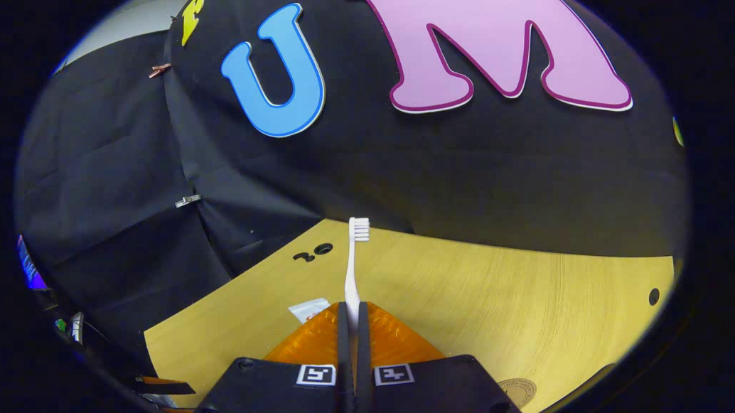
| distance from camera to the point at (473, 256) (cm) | 41.9 |
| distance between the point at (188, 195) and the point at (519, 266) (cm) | 111.2 |
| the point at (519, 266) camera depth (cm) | 34.6 |
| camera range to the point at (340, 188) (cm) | 54.6 |
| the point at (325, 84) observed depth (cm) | 34.2 |
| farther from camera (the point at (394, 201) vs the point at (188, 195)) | point at (188, 195) |
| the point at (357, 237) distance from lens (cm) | 18.4 |
